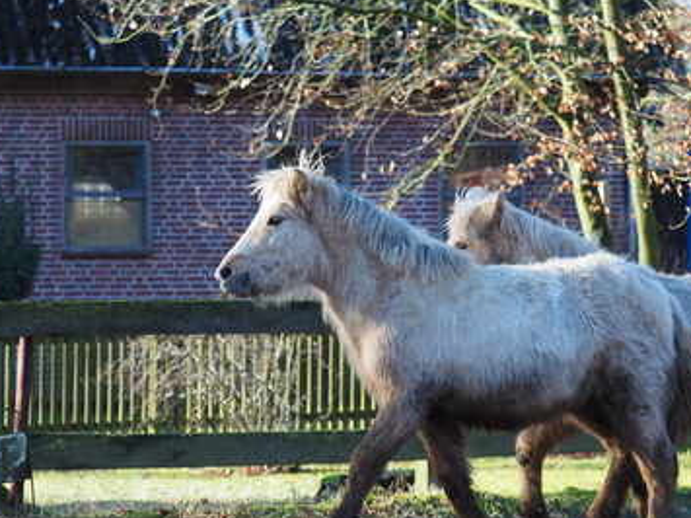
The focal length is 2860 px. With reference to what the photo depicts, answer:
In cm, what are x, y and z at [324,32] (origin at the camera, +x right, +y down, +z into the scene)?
(-21, -220, 2776)

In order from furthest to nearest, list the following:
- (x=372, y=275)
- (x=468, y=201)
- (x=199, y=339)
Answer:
(x=199, y=339) > (x=468, y=201) > (x=372, y=275)

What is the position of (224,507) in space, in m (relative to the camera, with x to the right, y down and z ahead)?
(-0.71, 1.47, 16.93)

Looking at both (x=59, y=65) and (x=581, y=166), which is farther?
(x=59, y=65)

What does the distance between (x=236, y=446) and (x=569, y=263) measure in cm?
244

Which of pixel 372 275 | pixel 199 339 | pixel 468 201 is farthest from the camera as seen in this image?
pixel 199 339

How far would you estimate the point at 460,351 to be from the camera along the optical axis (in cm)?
1358

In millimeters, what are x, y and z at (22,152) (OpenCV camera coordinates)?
(-4335, -1423, 38417)

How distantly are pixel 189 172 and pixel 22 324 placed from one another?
77.3 ft

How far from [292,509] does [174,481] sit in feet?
24.2

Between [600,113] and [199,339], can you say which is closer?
[199,339]

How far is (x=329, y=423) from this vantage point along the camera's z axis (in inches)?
929

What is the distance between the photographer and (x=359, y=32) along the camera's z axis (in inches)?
1102

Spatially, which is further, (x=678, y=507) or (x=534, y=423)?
(x=678, y=507)

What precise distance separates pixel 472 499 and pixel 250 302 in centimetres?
284

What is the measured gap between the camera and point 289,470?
81.4 ft

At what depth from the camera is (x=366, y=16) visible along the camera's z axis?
91.2ft

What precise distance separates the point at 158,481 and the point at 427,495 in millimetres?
7203

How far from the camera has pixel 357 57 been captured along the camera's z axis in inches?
1361

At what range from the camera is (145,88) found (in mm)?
38346

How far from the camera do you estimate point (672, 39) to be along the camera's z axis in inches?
1037

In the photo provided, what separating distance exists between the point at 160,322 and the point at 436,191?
80.6 ft

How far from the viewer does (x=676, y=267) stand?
39.2m
